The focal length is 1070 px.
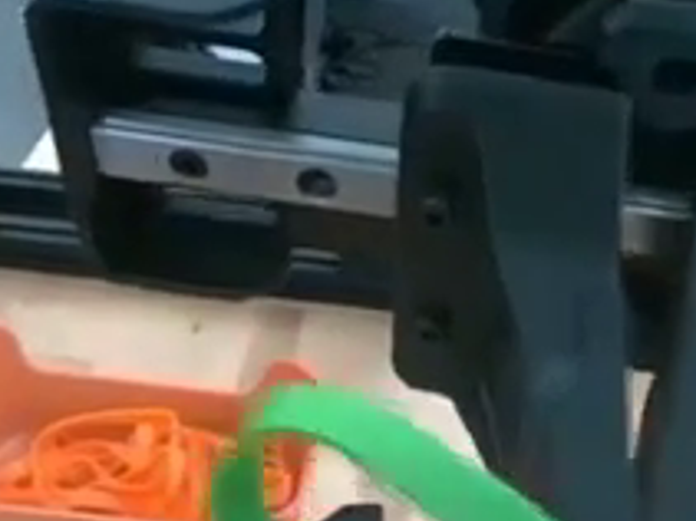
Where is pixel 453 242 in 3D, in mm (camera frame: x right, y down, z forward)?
(15, -2, 154)

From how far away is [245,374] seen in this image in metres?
0.53

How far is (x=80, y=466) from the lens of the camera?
41.8cm

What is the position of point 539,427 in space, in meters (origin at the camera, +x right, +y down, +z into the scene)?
(0.023, 0.020, 0.125)

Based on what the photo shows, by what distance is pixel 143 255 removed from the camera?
0.655ft

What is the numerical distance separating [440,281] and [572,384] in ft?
0.12

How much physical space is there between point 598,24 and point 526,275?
0.05 metres

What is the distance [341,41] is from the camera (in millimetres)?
2525

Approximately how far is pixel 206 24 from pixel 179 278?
5.7cm

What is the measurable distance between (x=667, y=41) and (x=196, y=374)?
0.40 metres

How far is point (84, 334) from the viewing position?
1.772 feet

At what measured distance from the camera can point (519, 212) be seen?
0.14 meters

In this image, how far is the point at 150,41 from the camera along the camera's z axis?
6.67 inches

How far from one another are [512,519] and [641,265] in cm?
6.3

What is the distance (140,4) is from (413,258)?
5.3cm

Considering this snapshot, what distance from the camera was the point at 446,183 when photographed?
150 mm

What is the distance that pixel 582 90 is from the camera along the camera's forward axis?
0.14 metres

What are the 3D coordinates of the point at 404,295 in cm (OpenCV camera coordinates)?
(0.9, 0.6, 16.5)
